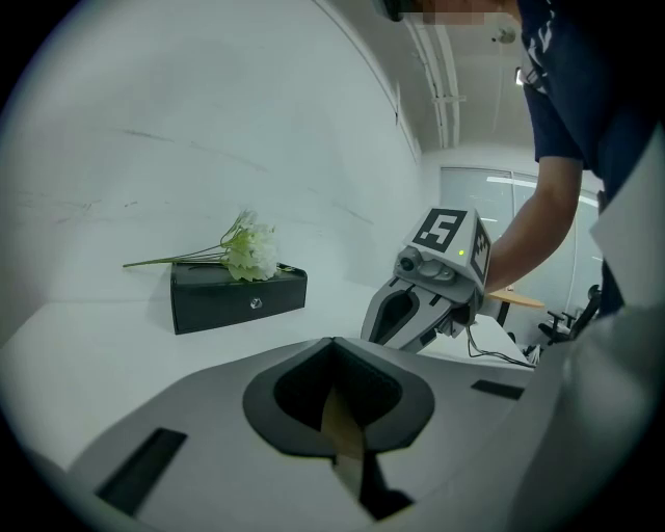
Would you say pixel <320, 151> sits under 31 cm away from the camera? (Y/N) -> N
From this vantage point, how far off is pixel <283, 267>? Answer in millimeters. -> Somewhere near 366 mm.
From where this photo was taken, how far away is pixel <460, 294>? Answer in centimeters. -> The camera is 13 cm from pixel <460, 294>.
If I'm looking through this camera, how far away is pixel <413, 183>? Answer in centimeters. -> It's about 155 cm away.
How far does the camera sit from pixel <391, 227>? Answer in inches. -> Roughly 44 in.
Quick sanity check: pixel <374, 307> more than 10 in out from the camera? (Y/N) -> N
